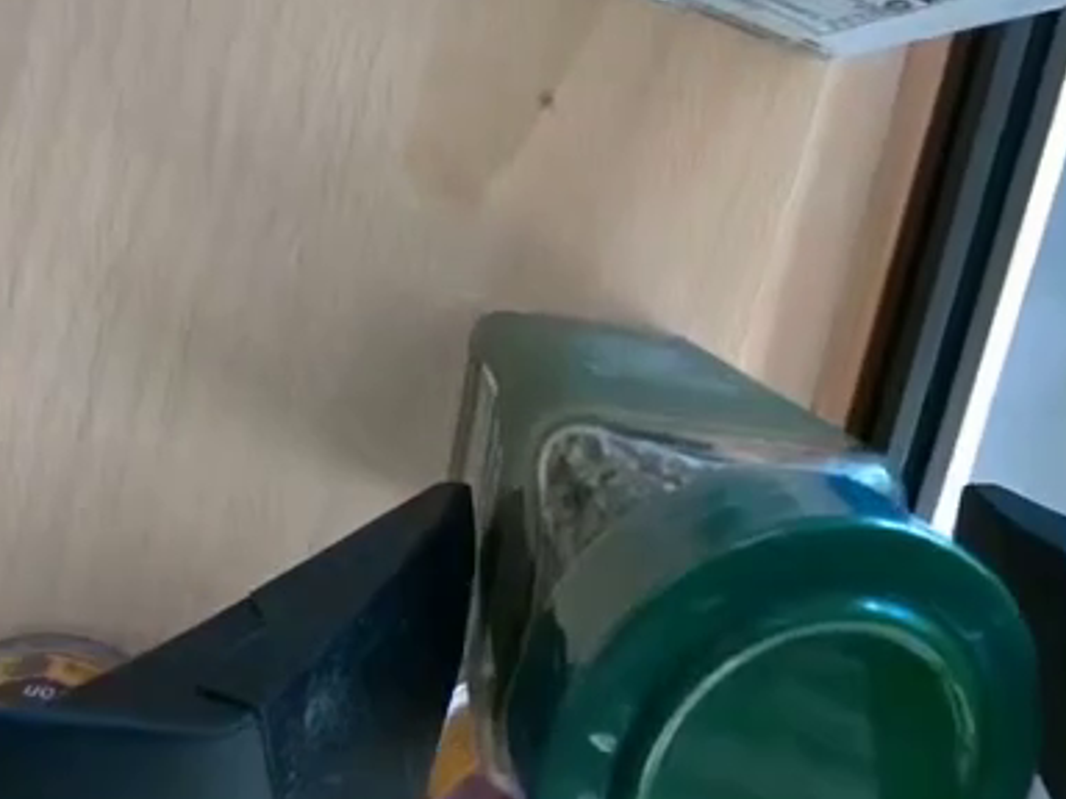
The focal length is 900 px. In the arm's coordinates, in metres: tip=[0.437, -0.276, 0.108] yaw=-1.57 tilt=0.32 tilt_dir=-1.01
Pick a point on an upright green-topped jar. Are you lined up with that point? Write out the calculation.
Upright green-topped jar: pixel (759, 694)
Where the gripper would land: (723, 519)
Offset right in the picture ≈ -0.013 m, after correcting for the viewing angle (in raw pixels, the point is right of the landing spot)
Offset up in the picture ≈ 0.002 m
Picture right, in the arm's axes = (cos(yaw), sin(yaw)) = (cos(-1.57), sin(-1.57)) = (0.001, -1.000)
Picture up, in the arm's axes = (-sin(yaw), cos(yaw)) = (1.000, 0.001)
Move = offset right × picture right + offset up × picture up = -0.013 × (0.001, -1.000) + 0.002 × (1.000, 0.001) = (0.002, 0.013) m
New position = tip + move = (0.437, -0.276) + (0.002, 0.013) = (0.439, -0.263) m
Distance to move = √(0.002² + 0.013²) = 0.013 m
Lined up (within 0.02 m)? 0.013 < 0.02, so yes
